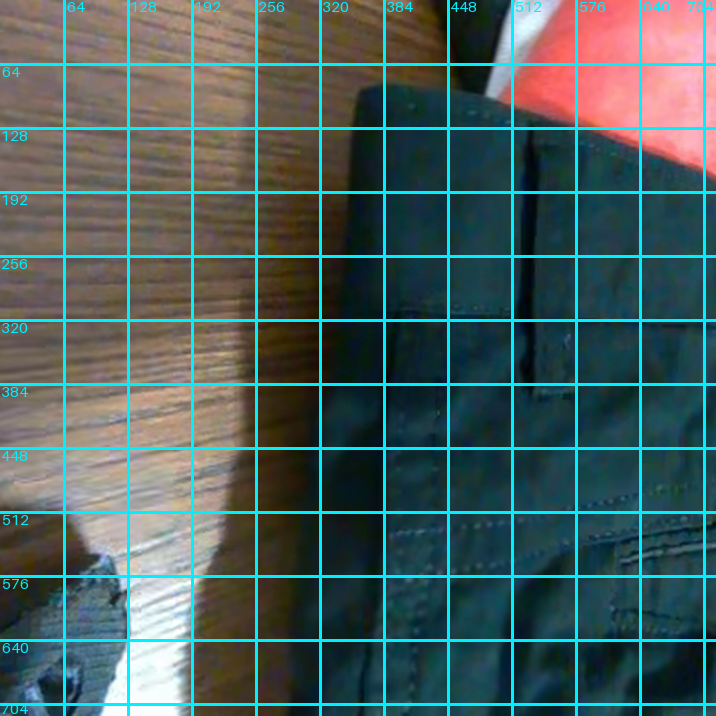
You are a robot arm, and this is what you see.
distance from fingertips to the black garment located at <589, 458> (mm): 53
